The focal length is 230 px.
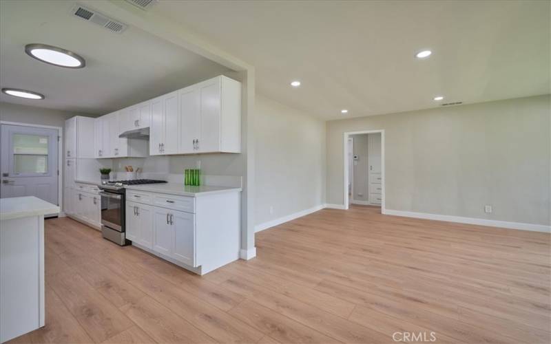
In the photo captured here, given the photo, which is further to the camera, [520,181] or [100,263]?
[520,181]

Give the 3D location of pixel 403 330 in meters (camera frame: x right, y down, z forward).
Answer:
(0.97, 1.20, 1.72)

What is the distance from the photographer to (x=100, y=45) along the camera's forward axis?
2.61m

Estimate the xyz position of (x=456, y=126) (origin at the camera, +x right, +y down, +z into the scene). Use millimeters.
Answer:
(4020, -999, 5035)

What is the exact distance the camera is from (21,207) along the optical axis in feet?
5.62

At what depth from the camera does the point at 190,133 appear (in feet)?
10.4

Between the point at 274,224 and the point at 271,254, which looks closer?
the point at 271,254

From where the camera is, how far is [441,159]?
518 centimetres

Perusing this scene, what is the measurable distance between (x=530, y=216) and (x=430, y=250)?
2.86 meters

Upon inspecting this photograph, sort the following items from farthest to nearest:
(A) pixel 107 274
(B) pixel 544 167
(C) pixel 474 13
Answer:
(B) pixel 544 167 > (A) pixel 107 274 > (C) pixel 474 13

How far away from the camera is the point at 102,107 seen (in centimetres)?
530

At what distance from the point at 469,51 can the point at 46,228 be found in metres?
7.53

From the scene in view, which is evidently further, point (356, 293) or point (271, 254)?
point (271, 254)

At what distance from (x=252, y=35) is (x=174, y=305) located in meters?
2.71

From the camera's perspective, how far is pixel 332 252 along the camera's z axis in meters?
3.30

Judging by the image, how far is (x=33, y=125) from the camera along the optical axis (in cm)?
510

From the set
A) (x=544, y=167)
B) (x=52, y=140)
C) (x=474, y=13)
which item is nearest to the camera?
(x=474, y=13)

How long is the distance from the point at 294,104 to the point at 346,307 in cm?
396

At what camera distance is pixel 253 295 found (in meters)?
2.18

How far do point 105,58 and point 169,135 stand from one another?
1202mm

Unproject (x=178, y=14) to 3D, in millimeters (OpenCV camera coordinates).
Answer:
(-874, -1412, 2039)

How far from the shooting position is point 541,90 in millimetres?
4016

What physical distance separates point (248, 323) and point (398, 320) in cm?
120
